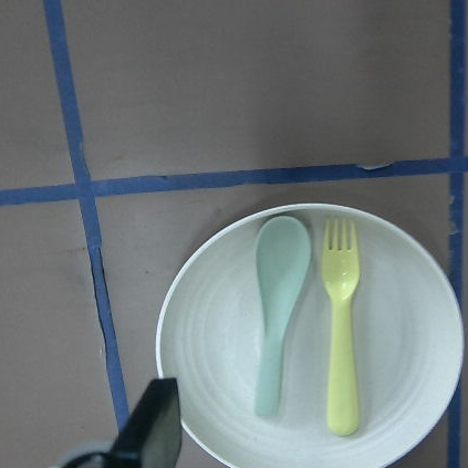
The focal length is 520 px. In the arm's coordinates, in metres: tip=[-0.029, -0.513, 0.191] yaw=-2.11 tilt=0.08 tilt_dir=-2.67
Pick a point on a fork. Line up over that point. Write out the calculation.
Fork: at (340, 248)
Spot straight below the gripper: (302, 255)
Error right in the picture ≈ 0.025 m
Error up in the picture ≈ 0.002 m
Picture right, in the arm's axes = (cos(yaw), sin(yaw)) = (cos(-2.11), sin(-2.11)) = (-0.513, -0.858)
Picture up, in the arm's axes = (-sin(yaw), cos(yaw)) = (0.858, -0.513)
Move = error right × picture right + error up × picture up = 0.025 × (-0.513, -0.858) + 0.002 × (0.858, -0.513) = (-0.011, -0.022) m
Goal = tip + move = (-0.029, -0.513) + (-0.011, -0.022) = (-0.040, -0.535) m
Length of the move = √((-0.011)² + (-0.022)²) = 0.025 m
Lined up to begin with (within 0.02 m)? 0.025 ≥ 0.02, so no
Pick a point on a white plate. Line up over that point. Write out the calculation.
White plate: at (406, 312)
Spot straight below the gripper: (302, 255)
Error right in the picture ≈ 0.073 m
Error up in the picture ≈ -0.047 m
Picture right, in the arm's axes = (cos(yaw), sin(yaw)) = (cos(-2.11), sin(-2.11)) = (-0.513, -0.858)
Picture up, in the arm's axes = (-sin(yaw), cos(yaw)) = (0.858, -0.513)
Move = error right × picture right + error up × picture up = 0.073 × (-0.513, -0.858) + (-0.047) × (0.858, -0.513) = (-0.078, -0.039) m
Goal = tip + move = (-0.029, -0.513) + (-0.078, -0.039) = (-0.107, -0.552) m
Length of the move = √((-0.078)² + (-0.039)²) = 0.087 m
Lined up to begin with (within 0.02 m)? 0.087 ≥ 0.02, so no
